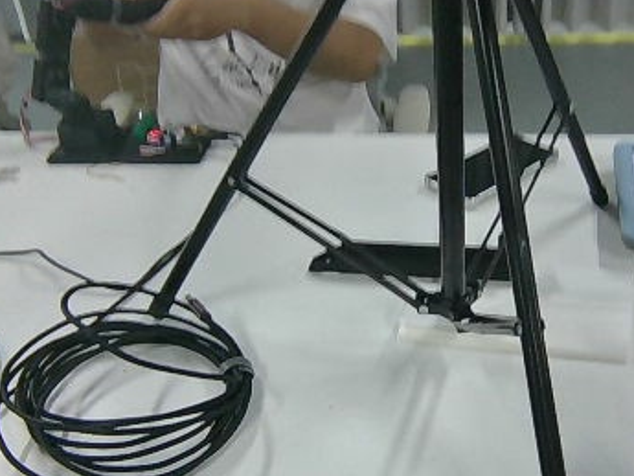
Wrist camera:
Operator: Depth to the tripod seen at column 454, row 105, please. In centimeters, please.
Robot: 64.1 cm
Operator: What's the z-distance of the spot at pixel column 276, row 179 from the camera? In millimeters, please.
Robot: 1051 mm
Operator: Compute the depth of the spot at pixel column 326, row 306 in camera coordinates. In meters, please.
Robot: 0.837 m
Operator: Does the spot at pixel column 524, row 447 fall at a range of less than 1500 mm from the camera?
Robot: yes
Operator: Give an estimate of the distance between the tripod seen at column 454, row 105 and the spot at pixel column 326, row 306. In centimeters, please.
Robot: 27.4 cm
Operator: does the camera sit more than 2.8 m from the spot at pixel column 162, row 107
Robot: no
